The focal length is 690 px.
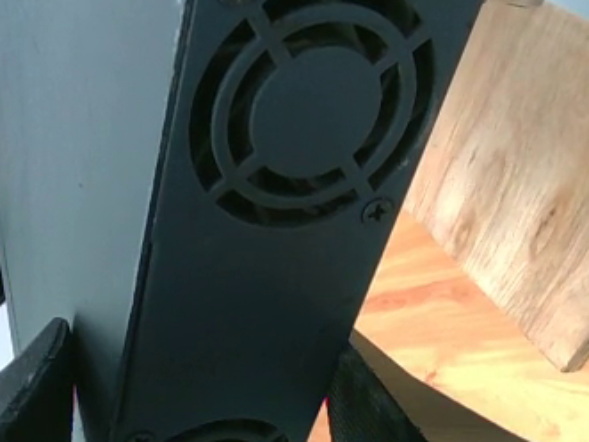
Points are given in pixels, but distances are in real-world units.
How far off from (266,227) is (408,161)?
24 mm

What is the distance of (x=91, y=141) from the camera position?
12.4 centimetres

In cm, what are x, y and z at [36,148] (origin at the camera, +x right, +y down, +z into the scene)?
(-7.1, -2.0, 18.5)

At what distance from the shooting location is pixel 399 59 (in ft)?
0.316

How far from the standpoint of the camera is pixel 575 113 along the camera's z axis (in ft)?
1.307

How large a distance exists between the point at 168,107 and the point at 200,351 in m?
0.044

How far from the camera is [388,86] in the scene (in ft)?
0.327

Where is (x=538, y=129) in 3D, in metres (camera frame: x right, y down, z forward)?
(0.141, -0.053, 0.420)

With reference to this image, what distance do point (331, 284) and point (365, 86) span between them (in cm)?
3.5

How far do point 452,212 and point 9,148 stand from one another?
1.050 ft

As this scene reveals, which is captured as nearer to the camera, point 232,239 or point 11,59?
point 232,239

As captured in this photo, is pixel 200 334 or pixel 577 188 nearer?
pixel 200 334

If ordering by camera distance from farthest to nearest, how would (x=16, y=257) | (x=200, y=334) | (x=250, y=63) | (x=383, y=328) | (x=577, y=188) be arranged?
(x=383, y=328)
(x=577, y=188)
(x=16, y=257)
(x=200, y=334)
(x=250, y=63)

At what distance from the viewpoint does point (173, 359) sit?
0.360 ft

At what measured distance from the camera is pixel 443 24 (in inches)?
3.78

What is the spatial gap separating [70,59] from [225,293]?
0.223 ft

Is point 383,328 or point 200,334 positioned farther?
point 383,328

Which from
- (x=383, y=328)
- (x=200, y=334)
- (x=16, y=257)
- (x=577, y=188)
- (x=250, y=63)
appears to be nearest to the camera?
(x=250, y=63)

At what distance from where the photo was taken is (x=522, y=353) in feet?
1.463

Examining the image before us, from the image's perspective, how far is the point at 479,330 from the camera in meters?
0.477

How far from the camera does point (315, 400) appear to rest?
0.131 metres

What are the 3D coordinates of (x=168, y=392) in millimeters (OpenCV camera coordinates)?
(-21, 29, 114)
